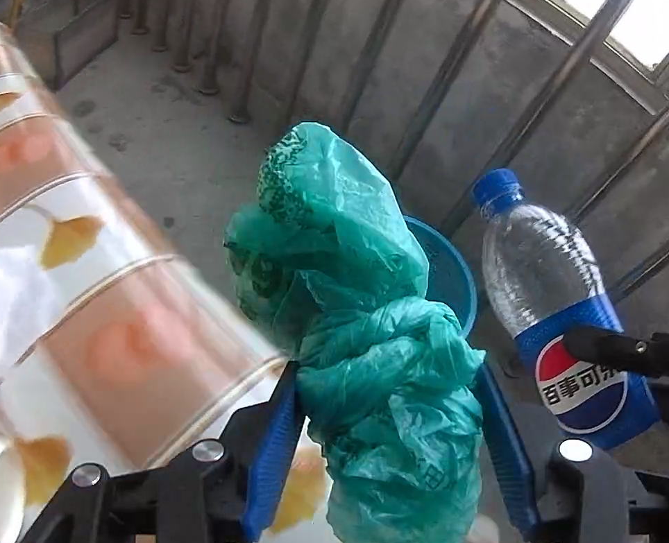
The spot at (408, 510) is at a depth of 9.4cm.
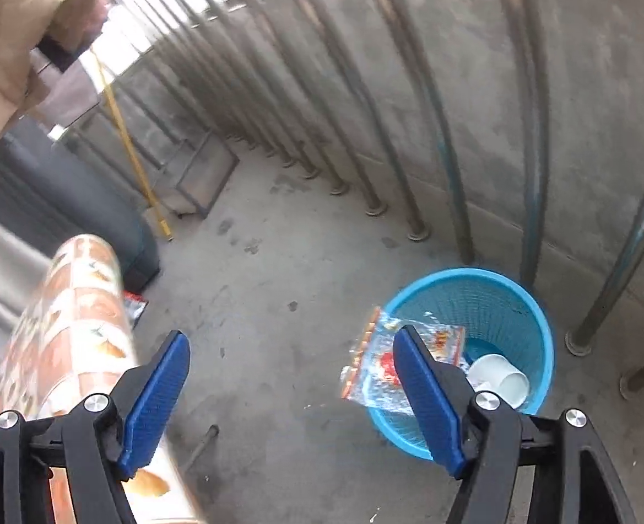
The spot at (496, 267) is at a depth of 64.2cm.
